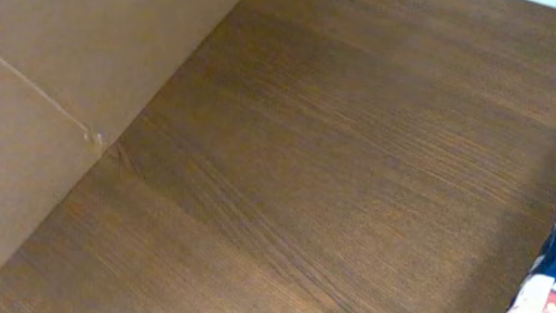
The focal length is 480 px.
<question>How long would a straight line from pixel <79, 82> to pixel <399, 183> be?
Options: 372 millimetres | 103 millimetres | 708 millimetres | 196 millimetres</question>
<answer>372 millimetres</answer>
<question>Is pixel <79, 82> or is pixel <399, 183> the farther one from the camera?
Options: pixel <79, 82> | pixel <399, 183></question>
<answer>pixel <79, 82></answer>
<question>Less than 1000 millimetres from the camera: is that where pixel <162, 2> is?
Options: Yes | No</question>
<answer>Yes</answer>
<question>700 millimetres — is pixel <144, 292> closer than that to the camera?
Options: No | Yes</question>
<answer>Yes</answer>
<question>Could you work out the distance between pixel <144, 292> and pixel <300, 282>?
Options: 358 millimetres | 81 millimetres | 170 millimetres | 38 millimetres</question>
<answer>170 millimetres</answer>
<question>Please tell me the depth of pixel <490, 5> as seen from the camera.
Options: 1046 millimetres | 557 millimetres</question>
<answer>557 millimetres</answer>
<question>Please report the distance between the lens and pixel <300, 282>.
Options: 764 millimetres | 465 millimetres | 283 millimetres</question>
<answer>465 millimetres</answer>
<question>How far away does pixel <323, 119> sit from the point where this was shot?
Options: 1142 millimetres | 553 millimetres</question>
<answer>553 millimetres</answer>
